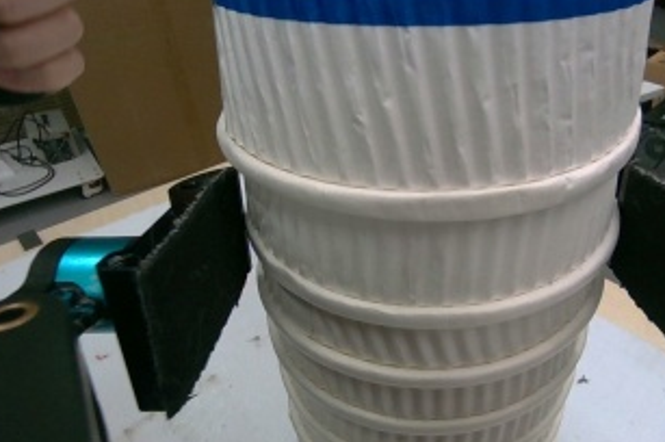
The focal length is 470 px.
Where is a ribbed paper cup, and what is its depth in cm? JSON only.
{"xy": [427, 74], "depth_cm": 5.2}
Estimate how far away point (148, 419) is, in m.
0.365
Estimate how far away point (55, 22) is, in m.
0.193
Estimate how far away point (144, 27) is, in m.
1.681
